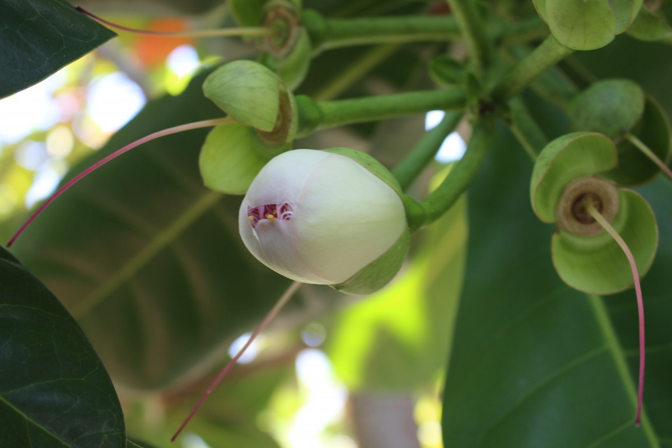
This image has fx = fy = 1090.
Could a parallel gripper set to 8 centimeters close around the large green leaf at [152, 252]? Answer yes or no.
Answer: No
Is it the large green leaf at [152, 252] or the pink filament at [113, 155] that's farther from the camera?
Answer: Probably the large green leaf.
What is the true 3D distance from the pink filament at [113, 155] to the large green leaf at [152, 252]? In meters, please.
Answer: ~0.260 meters
